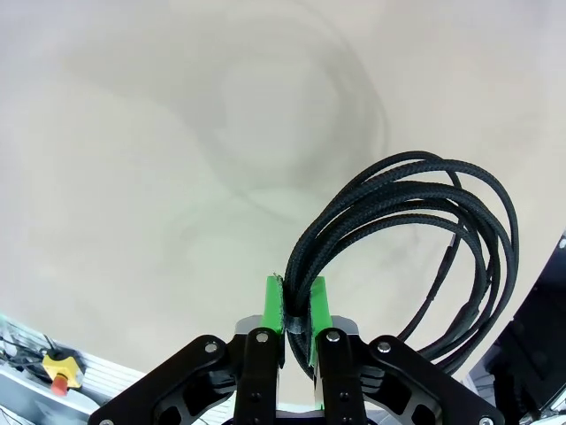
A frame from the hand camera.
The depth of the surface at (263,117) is 227 mm.
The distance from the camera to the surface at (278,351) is 97 mm.
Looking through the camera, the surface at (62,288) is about 300 mm away.
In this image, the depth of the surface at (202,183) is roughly 249 mm.
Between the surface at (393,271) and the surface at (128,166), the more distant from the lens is the surface at (393,271).
